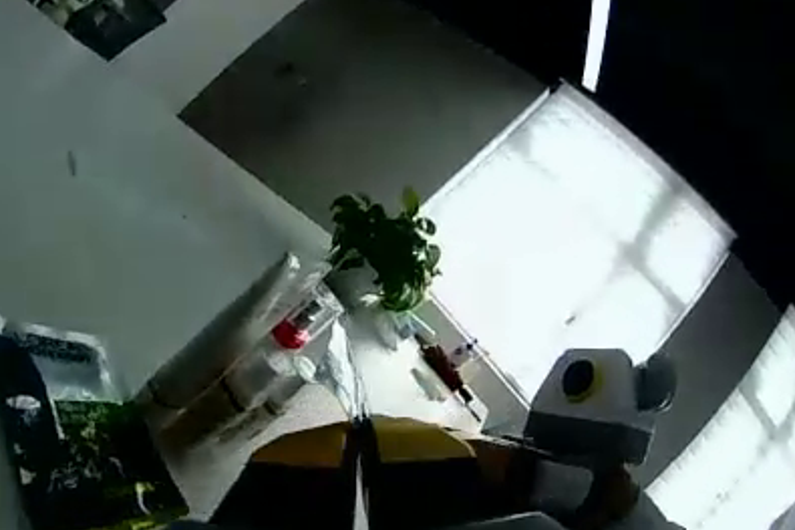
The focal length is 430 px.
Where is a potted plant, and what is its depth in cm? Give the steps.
Pixel: (377, 242)
Edge pixels: (379, 205), (389, 309)
Apparent size = √((389 - 379)² + (309 - 205)²) = 104 px
True size ≈ 30.7 cm
Depth = focal length × true size / apparent size = 430 × 30.7 / 104 = 126.9 cm
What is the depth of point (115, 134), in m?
0.645
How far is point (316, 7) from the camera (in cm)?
365.7
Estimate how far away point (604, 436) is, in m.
0.182
